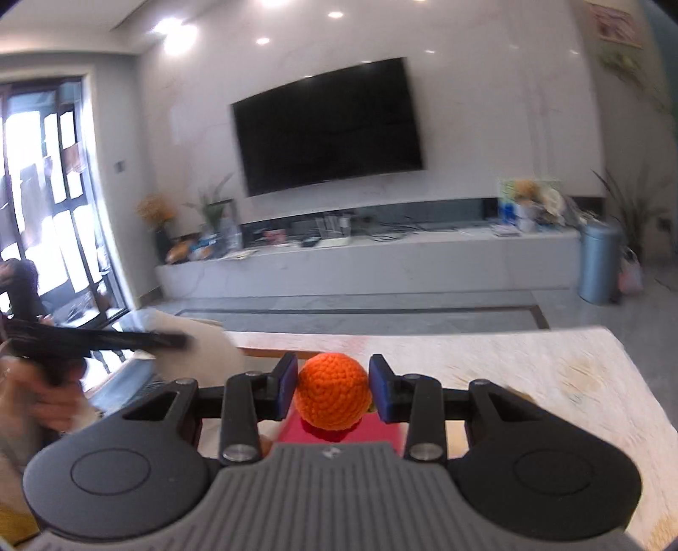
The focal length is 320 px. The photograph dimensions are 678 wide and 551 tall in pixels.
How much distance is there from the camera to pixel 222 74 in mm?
1837

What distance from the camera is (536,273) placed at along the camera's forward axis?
1.489 m

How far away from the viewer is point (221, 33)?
1.699m

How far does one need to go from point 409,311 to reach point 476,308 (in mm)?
352

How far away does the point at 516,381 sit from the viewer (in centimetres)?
43.7

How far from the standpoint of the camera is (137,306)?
7.827 feet

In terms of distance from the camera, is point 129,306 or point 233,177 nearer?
point 233,177

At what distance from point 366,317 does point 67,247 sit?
2678mm

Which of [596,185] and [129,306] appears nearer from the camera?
[596,185]

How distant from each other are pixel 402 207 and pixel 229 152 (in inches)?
50.21

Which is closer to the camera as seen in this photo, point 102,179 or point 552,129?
point 552,129

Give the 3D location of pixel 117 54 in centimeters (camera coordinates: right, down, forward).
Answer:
(-195.2, -208.6, 177.0)

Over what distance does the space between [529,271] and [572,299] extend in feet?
0.971

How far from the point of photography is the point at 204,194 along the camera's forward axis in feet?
7.411

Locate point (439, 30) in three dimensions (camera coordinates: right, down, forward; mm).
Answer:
(617, -1482, 1328)

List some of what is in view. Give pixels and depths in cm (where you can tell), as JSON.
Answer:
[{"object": "orange crocheted ball toy", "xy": [333, 396], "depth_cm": 11.4}, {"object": "white lace tablecloth", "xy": [530, 382]}, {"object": "pink box lid", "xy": [390, 432], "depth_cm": 27.0}]

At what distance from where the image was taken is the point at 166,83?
1.990 m

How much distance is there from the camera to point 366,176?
1.756 m
